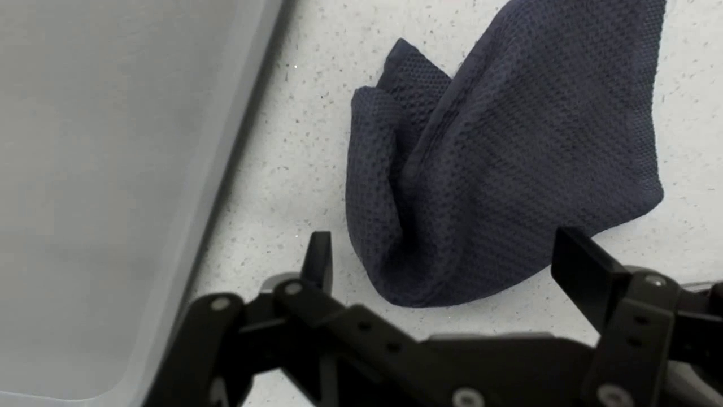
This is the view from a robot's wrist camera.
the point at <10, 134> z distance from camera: 223 mm
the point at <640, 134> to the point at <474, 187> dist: 132 mm
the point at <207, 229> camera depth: 263 mm
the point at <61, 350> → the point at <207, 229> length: 131 mm
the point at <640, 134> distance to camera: 284 mm
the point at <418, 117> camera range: 250 mm
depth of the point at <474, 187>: 251 mm
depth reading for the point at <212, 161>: 230 mm
